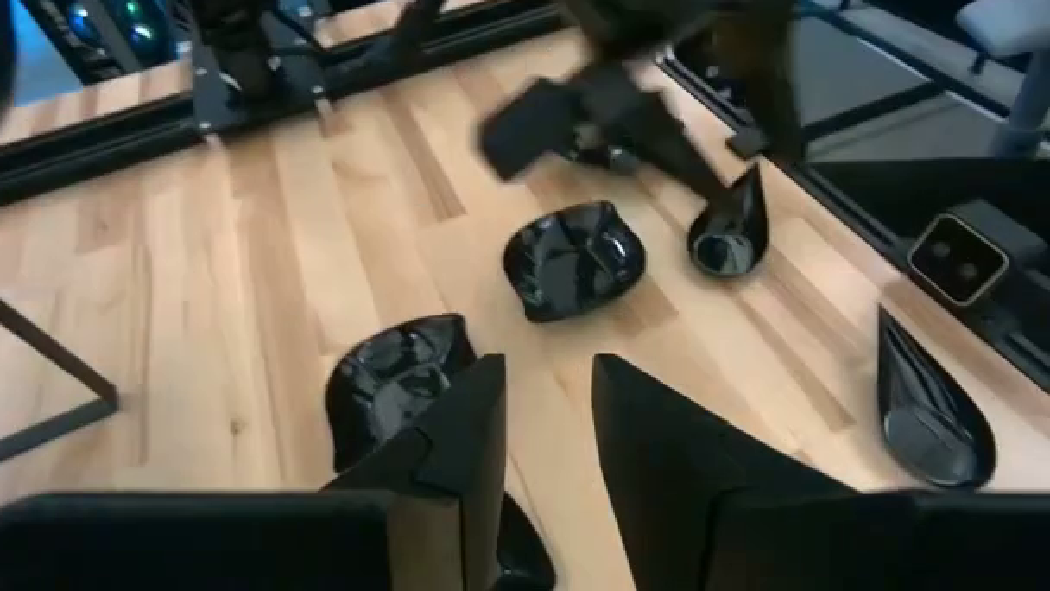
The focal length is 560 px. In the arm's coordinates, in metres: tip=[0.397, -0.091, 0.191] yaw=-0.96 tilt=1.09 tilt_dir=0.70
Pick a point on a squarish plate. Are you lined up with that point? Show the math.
Squarish plate: pixel (398, 370)
Spot straight below the gripper: below the picture
Error right in the picture ~ -0.099 m
Error up in the picture ~ 0.119 m
Picture right, in the arm's axes = (cos(yaw), sin(yaw)) = (cos(-0.96), sin(-0.96)) = (0.574, -0.819)
Picture up, in the arm's axes = (-sin(yaw), cos(yaw)) = (0.819, 0.574)
Move = error right * picture right + error up * picture up = -0.099 * (0.574, -0.819) + 0.119 * (0.819, 0.574) = (0.041, 0.149) m
Target = tip + move = (0.397, -0.091) + (0.041, 0.149) = (0.438, 0.058) m
Length of the move = sqrt(0.041**2 + 0.149**2) = 0.155 m
Lined up (within 0.02 m)? 0.155 >= 0.02, so no
